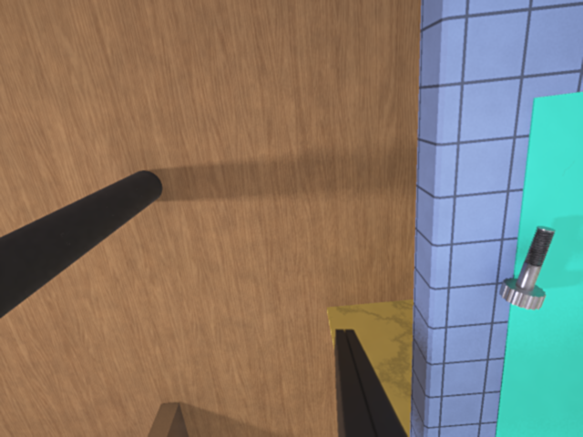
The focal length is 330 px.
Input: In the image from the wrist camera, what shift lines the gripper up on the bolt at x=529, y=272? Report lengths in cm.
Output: Right 9.9 centimetres, up 0.7 centimetres.
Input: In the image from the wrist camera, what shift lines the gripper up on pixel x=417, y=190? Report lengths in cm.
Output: Right 5.2 centimetres, up 4.0 centimetres.
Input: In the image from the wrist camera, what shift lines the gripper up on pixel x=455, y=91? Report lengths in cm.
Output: Right 5.4 centimetres, up 9.3 centimetres.
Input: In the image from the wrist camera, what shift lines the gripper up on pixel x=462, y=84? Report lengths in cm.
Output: Right 5.7 centimetres, up 9.6 centimetres.
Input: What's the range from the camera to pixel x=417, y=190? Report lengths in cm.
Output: ~19.3 centimetres.
